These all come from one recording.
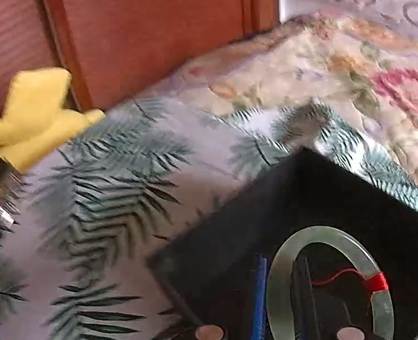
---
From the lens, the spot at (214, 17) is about 113 centimetres away.
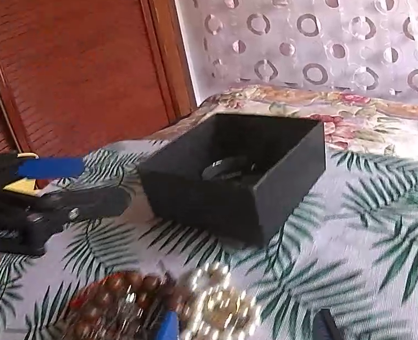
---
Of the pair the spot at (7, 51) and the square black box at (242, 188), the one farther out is the spot at (7, 51).
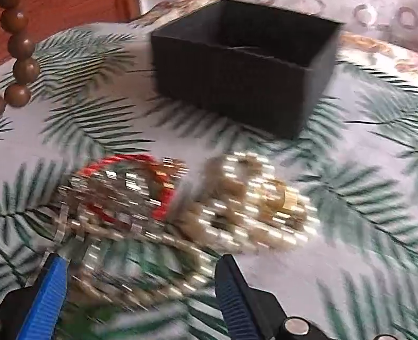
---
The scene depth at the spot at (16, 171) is 21 centimetres.
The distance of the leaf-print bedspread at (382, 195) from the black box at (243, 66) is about 12 centimetres.
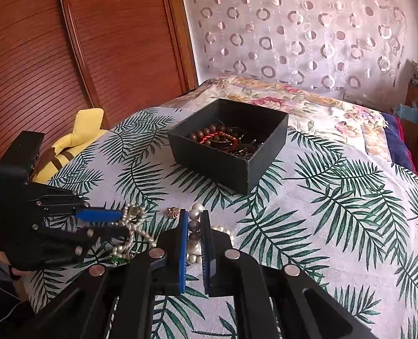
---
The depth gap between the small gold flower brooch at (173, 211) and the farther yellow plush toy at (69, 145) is 33 centimetres.
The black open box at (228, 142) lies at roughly 28 centimetres from the camera.
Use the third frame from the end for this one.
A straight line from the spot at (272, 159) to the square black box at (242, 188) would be 13 centimetres long.
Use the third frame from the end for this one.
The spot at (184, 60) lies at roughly 243 centimetres from the camera.
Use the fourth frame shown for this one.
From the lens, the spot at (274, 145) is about 24 centimetres away.
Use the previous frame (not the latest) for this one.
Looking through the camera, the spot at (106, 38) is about 39 centimetres away.
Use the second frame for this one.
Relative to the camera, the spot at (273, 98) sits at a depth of 144 centimetres.
